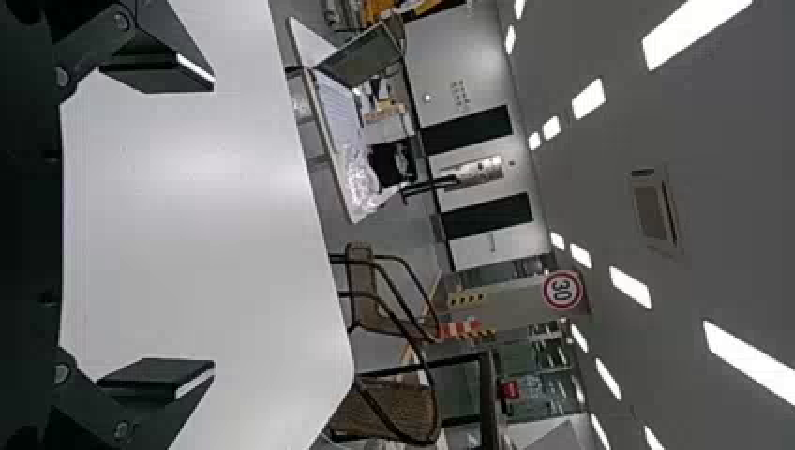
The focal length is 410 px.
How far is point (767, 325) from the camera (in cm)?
264.4
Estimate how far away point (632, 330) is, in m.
5.441
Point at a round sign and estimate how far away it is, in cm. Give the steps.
Pixel: (563, 289)
Edges: (562, 270), (562, 310)
Span in the image = 310 − 270 = 40 px
True span ≈ 45.8 cm
Depth = focal length × true span / span in the image = 410 × 45.8 / 40 = 469.4 cm
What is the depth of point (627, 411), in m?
6.679
